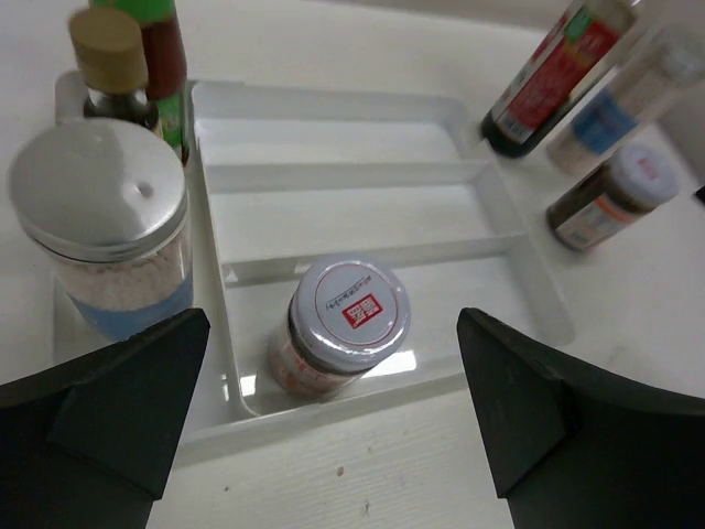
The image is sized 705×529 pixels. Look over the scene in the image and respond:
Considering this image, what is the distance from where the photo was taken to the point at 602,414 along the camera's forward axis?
6.6 cm

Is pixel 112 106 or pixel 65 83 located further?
pixel 65 83

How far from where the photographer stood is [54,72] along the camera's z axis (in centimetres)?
34.9

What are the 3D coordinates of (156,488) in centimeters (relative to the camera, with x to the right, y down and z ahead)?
(-5.0, 5.8, 11.3)

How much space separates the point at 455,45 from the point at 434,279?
0.348m

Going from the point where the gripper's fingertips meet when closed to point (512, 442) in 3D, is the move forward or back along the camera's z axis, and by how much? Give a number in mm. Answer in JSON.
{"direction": "back", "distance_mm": 47}

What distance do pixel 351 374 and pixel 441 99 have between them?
0.319 m

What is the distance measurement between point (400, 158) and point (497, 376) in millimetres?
334

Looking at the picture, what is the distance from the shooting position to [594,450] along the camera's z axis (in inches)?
2.68

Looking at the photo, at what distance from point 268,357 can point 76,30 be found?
20.3cm

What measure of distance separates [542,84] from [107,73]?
364mm

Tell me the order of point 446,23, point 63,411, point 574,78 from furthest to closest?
point 446,23, point 574,78, point 63,411

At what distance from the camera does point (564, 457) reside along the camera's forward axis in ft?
0.254

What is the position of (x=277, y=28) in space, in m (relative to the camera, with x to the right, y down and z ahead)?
(-0.072, -0.258, 0.454)

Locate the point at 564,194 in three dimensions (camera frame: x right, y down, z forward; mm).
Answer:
(222, -77, 430)

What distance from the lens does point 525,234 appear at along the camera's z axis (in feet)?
1.231

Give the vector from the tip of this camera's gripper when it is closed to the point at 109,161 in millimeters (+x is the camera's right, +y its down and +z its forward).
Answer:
(-82, -57, 8)

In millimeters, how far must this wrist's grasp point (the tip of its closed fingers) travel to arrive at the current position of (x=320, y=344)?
56

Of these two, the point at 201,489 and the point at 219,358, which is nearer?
the point at 201,489

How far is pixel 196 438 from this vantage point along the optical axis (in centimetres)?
25.2

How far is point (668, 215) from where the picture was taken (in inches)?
20.01

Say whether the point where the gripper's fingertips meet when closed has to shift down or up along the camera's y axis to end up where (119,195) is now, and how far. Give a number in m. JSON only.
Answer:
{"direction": "up", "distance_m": 0.043}

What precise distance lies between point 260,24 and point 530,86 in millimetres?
282

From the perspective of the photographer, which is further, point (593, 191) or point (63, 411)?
point (593, 191)

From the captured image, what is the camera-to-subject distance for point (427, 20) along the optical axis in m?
0.547

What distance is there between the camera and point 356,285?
0.216 meters

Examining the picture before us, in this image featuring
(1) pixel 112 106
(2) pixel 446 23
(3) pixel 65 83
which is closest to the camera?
(1) pixel 112 106
